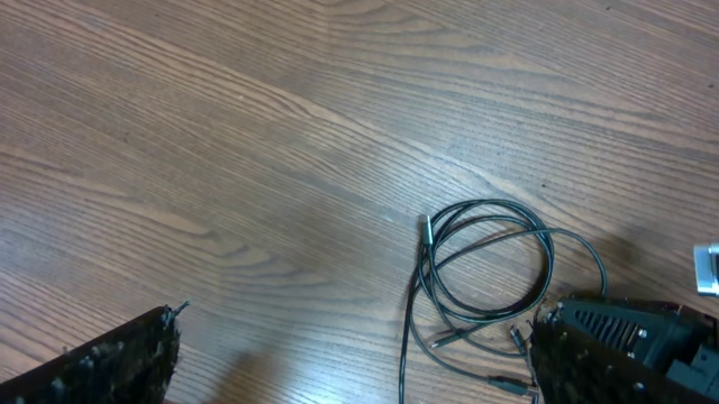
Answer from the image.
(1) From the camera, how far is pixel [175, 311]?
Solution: approx. 37.9 cm
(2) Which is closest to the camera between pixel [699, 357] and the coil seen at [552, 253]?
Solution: pixel [699, 357]
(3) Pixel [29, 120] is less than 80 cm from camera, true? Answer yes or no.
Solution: yes
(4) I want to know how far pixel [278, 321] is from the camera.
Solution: approx. 37.7 cm
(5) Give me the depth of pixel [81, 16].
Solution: approx. 37.9 cm
